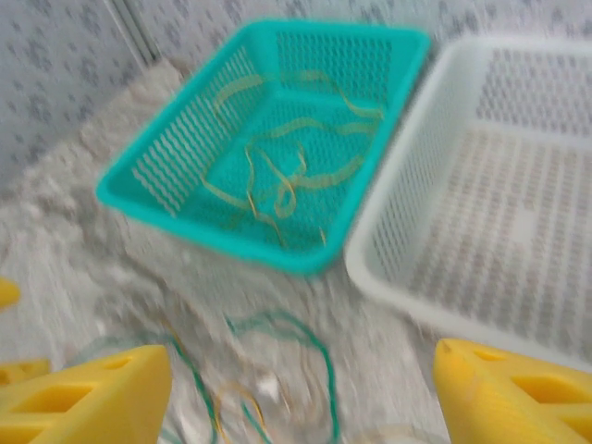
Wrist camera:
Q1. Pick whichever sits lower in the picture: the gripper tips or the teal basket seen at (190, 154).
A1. The gripper tips.

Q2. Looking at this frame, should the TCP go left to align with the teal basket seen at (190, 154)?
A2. Yes.

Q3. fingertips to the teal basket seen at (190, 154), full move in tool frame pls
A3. 13.4 cm left, 4.4 cm down and 37.5 cm forward.

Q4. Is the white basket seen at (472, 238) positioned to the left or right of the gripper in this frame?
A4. Right.

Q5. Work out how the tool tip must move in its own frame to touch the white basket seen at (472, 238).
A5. 18.0 cm right, 10.1 cm down and 25.9 cm forward.

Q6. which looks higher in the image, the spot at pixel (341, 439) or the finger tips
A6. The finger tips.

